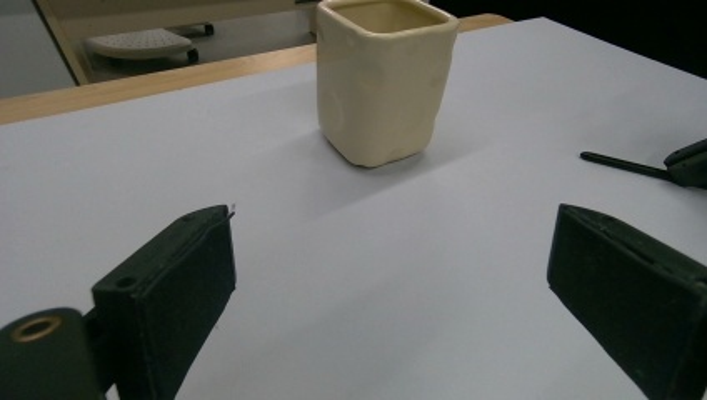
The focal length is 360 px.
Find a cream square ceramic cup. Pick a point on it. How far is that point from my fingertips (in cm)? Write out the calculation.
Where the fingertips would meet: at (386, 220), depth ≈ 11.2 cm
Cream square ceramic cup: at (386, 39), depth ≈ 21.5 cm
Ahead = object depth - fingertip depth = 21.5 - 11.2 = 10.3 cm
Right of the fingertips ≈ 0.9 cm
Down from the fingertips ≈ -10.2 cm
Total distance = sqrt(ahead^2 + right^2 + down^2) = sqrt(10.3^2 + 0.9^2 + (-10.2)^2) = 14.5 cm
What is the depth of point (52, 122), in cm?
31.5
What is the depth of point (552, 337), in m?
0.197
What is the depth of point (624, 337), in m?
0.072
